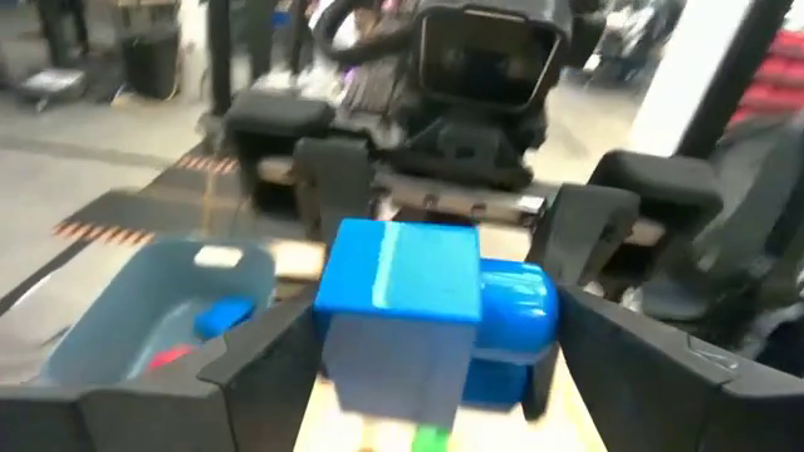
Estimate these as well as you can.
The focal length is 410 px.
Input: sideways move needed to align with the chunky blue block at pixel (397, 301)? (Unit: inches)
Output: Left 0.5 in
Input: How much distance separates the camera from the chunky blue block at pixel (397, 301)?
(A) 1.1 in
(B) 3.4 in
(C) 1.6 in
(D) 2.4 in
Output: B
